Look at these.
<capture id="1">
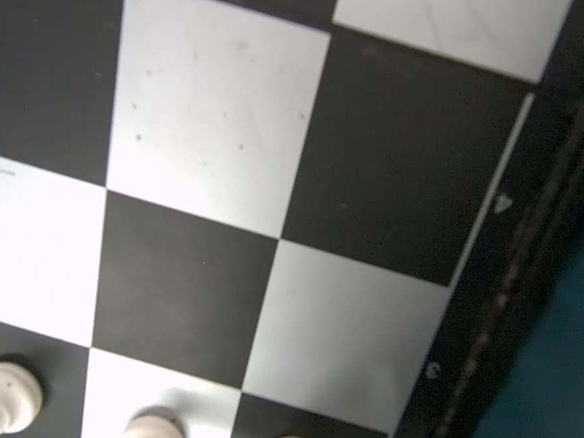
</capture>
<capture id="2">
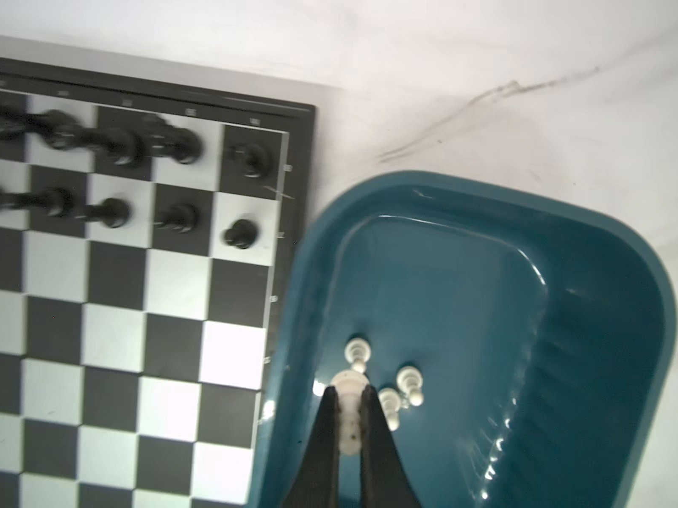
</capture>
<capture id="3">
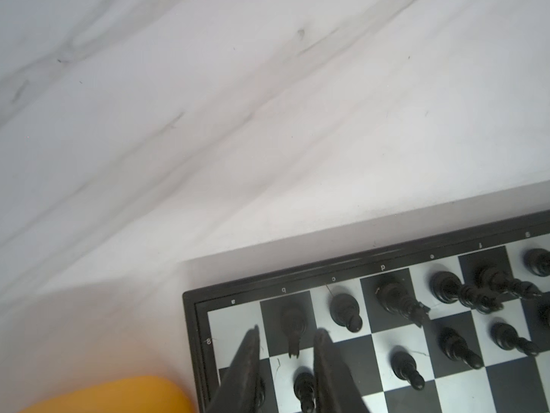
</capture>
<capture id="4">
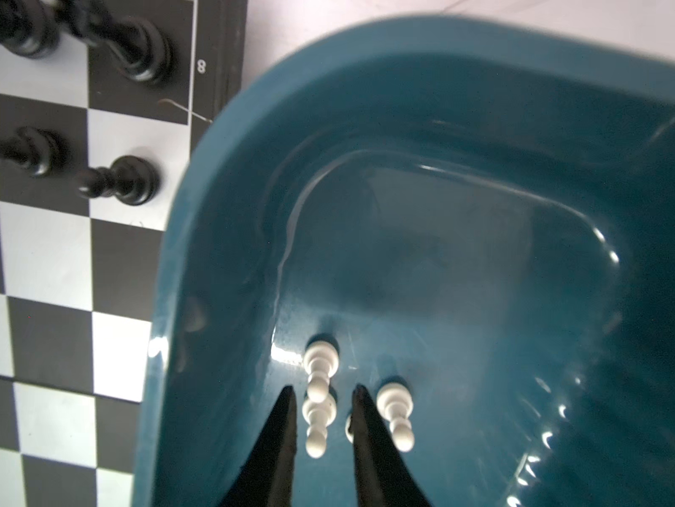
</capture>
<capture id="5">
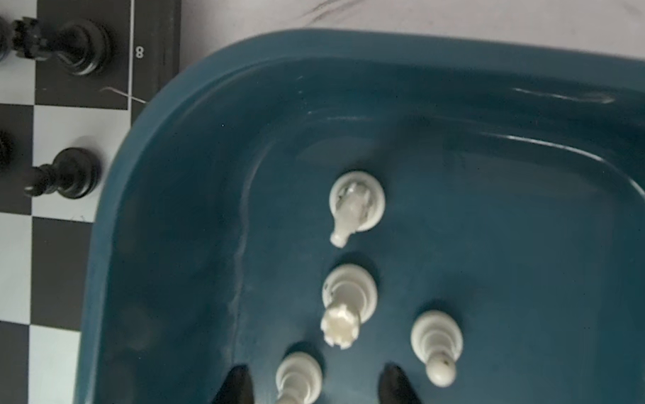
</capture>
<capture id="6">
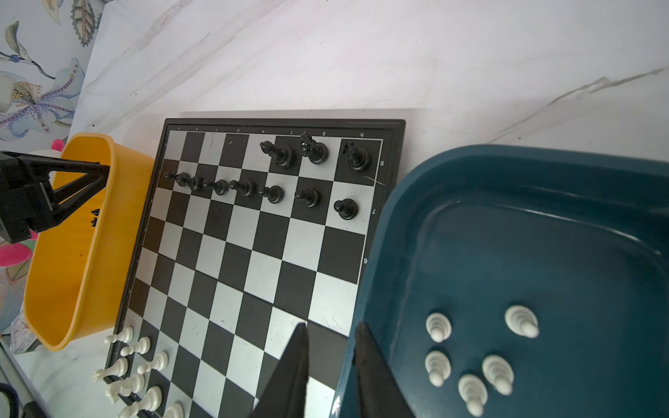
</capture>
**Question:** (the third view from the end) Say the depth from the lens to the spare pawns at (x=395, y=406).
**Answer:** 5.0 inches.

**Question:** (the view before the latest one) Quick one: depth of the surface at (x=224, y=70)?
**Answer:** 3.8 inches.

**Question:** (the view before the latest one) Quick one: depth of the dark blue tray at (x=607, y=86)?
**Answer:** 3.3 inches.

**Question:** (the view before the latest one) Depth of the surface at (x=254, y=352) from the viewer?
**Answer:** 6.9 inches.

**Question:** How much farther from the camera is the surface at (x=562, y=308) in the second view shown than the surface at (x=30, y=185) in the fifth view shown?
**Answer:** 1.3 inches.

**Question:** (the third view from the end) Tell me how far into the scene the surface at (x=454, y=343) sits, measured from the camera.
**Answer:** 5.0 inches.

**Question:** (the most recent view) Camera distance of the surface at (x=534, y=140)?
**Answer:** 6.7 inches.

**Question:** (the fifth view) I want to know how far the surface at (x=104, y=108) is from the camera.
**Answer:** 6.0 inches.

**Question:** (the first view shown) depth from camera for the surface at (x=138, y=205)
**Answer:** 3.5 inches.

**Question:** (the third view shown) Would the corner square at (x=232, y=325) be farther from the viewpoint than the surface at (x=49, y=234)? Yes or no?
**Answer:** No.

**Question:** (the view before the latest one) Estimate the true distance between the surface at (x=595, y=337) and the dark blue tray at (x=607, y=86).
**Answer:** 3.8 inches.

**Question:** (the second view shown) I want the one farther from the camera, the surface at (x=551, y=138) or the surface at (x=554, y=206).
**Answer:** The surface at (x=551, y=138).

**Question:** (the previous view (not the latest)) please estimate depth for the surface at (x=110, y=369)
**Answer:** 4.7 inches.

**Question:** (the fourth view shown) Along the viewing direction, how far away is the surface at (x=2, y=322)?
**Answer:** 4.3 inches.

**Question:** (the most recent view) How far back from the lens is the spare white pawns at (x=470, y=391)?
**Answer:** 6.3 inches.

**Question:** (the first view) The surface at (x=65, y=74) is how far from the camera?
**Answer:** 3.3 inches.

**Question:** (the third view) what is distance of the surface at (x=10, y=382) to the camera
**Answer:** 8.0 inches.

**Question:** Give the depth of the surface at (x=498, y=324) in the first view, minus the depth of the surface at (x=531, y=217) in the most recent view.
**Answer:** -2.9 inches.

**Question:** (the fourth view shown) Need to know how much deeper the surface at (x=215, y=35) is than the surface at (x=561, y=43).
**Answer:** 1.5 inches.

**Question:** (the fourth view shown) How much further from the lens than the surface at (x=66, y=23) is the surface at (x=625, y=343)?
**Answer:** 2.2 inches.

